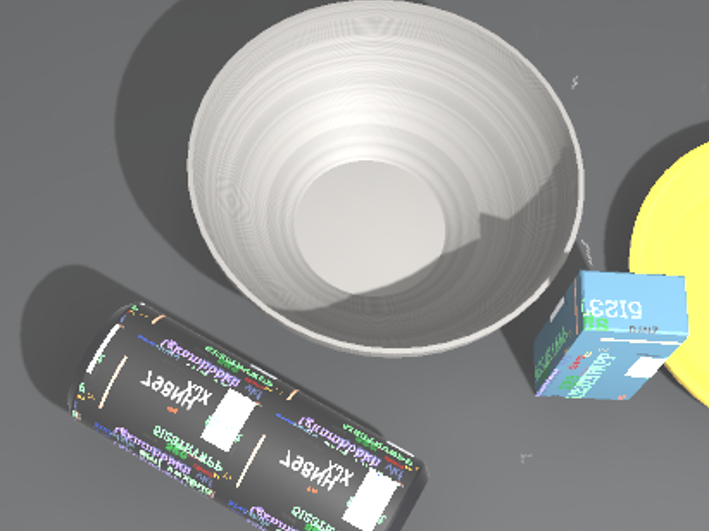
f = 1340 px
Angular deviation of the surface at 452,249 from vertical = 55°
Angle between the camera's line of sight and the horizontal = 65°
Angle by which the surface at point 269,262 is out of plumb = 49°
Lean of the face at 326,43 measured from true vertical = 30°
